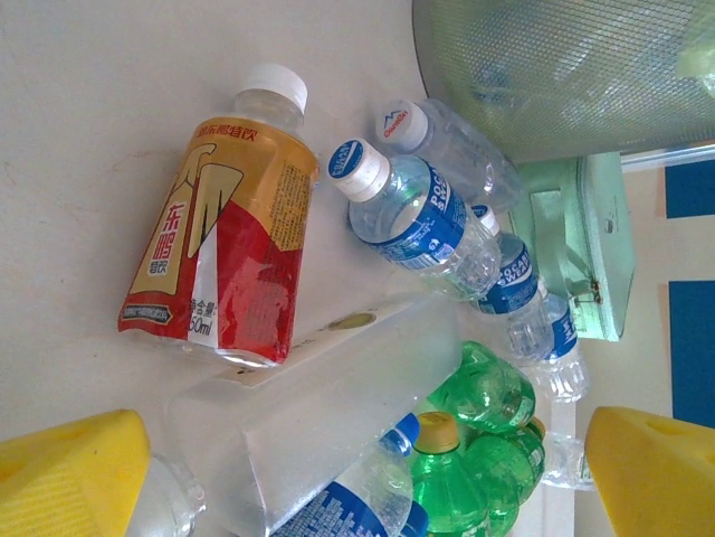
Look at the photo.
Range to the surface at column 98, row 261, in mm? About 172 millimetres from the camera.
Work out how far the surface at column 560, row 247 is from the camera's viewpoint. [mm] 489 millimetres from the camera.
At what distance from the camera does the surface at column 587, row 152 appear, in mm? Maybe 390 millimetres.
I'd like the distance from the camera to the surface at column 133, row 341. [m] It's about 0.180 metres away.
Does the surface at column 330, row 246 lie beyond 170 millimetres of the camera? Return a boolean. true
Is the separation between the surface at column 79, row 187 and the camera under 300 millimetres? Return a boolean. true
